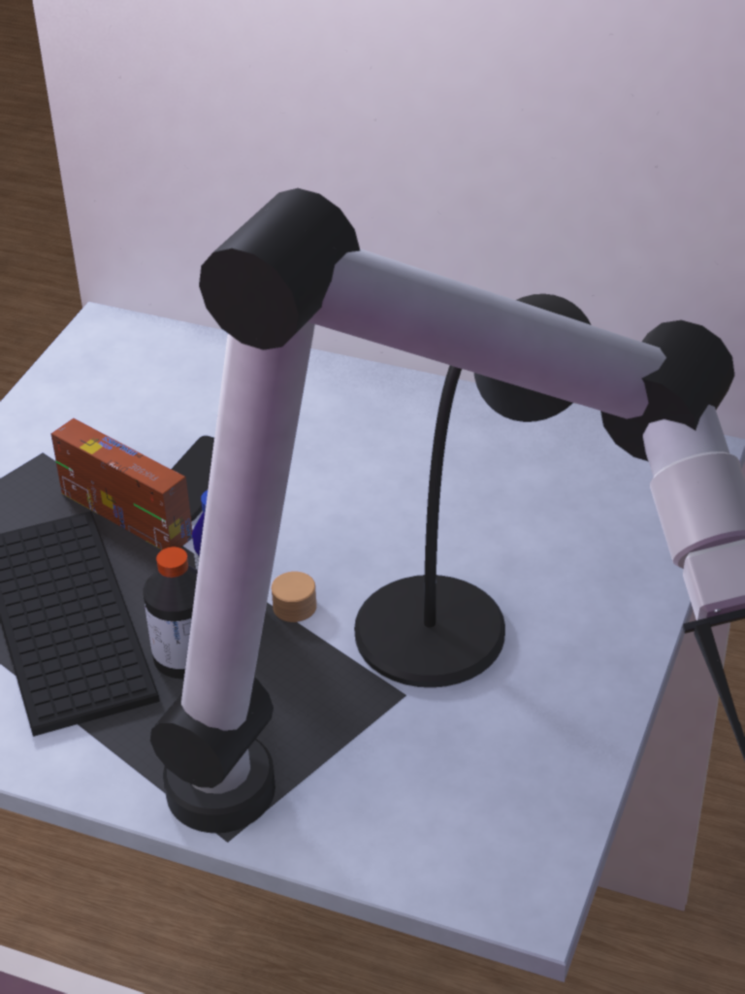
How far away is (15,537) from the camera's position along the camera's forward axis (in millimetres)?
1920

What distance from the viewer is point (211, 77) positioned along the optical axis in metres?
2.001

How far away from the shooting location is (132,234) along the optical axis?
2196mm

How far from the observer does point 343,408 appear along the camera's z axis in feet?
6.922

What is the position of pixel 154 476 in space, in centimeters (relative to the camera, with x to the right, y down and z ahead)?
(-23.7, -2.3, 187.9)

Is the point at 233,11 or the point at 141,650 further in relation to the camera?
the point at 233,11

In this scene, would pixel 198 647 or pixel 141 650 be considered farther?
pixel 141 650

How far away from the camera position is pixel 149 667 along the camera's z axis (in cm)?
178.7

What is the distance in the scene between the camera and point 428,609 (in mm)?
1780

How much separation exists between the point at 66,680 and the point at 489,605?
17.50 inches

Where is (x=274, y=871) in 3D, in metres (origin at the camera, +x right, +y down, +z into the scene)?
(-0.091, 0.344, 1.590)

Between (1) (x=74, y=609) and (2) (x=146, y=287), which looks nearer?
(1) (x=74, y=609)

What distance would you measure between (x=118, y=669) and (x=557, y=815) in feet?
1.541

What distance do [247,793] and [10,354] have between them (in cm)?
235.2

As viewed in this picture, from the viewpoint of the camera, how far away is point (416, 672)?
1.750 m

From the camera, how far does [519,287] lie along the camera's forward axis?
2029mm

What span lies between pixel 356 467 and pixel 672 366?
2.421ft

